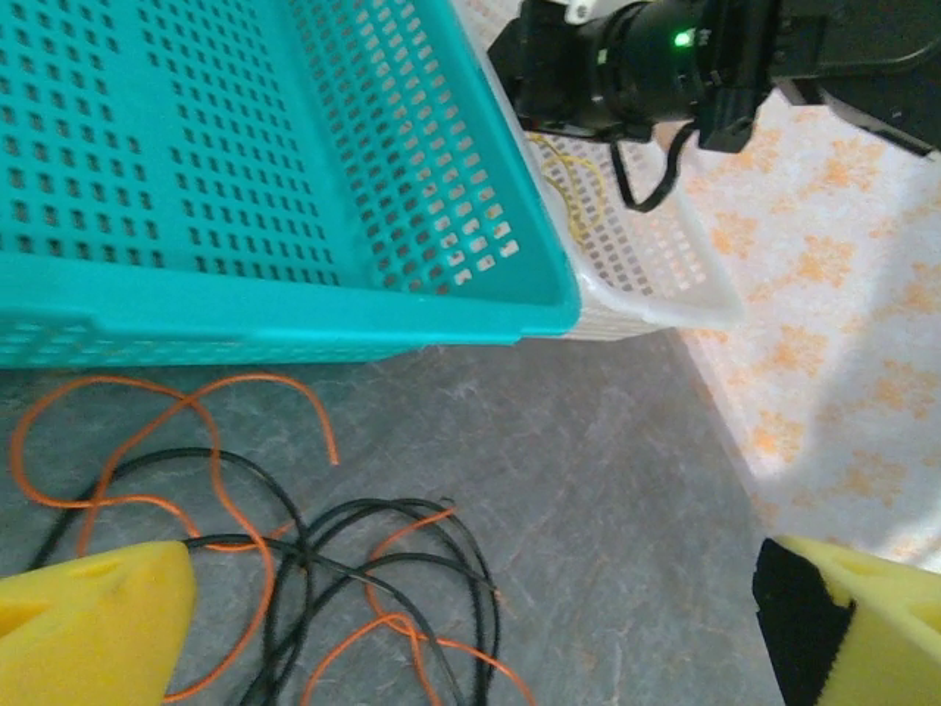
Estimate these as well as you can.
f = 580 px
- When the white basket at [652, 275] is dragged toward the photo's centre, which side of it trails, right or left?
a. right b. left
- a.
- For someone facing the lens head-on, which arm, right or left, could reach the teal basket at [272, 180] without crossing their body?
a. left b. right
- b.
